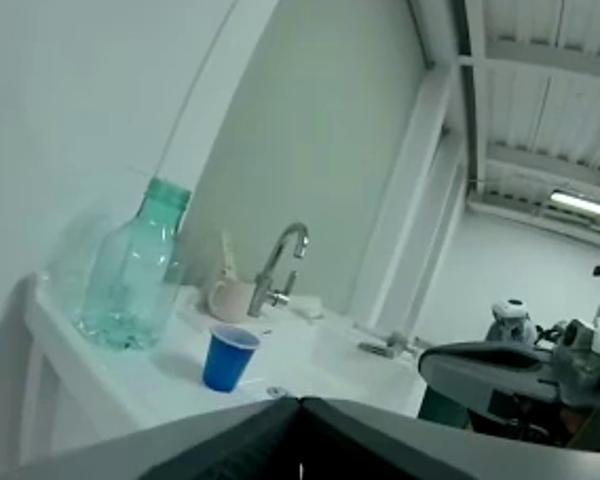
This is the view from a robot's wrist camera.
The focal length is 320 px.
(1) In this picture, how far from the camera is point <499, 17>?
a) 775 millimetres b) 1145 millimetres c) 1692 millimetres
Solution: c)
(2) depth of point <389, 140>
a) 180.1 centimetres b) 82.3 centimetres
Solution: a)
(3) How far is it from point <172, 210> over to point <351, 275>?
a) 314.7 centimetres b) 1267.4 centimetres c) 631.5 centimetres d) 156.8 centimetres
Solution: d)
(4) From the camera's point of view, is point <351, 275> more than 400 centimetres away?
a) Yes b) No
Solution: b)
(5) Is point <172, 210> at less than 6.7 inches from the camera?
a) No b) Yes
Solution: a)
